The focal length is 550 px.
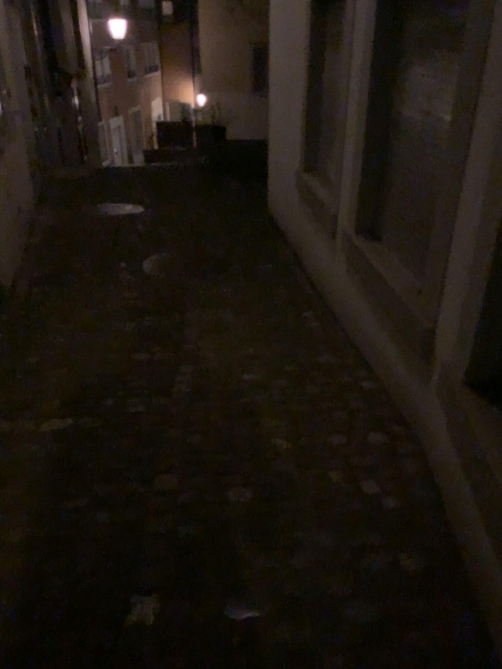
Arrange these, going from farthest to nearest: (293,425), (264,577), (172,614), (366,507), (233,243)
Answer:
(233,243), (293,425), (366,507), (264,577), (172,614)

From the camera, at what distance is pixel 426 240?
2209 millimetres

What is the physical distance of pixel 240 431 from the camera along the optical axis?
2.29 m

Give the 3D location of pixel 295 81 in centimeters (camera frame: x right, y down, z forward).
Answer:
(34, -186, 415)

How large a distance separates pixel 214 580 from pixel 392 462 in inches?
32.3

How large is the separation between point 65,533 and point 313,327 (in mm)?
1906

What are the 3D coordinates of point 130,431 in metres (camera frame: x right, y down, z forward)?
(-0.50, 0.44, 2.30)

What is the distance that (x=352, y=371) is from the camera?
108 inches

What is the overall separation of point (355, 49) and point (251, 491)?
7.21 ft

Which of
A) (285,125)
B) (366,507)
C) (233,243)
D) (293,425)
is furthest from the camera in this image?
(233,243)

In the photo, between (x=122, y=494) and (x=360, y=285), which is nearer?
(x=122, y=494)

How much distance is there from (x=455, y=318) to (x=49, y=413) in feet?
5.65

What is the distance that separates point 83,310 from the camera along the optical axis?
3500 millimetres

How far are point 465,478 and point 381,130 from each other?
176 centimetres

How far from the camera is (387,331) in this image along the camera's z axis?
2553mm

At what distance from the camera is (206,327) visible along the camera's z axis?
3.28 meters

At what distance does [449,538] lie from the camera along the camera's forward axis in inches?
67.4

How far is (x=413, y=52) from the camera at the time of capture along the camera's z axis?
2.28 m

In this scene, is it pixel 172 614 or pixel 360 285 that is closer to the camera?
pixel 172 614

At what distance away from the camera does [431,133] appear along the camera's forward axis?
2156 millimetres

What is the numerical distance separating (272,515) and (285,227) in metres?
3.35

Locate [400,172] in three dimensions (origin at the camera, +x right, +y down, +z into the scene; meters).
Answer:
(0.69, -0.71, 2.51)

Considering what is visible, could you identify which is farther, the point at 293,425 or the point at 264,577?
the point at 293,425
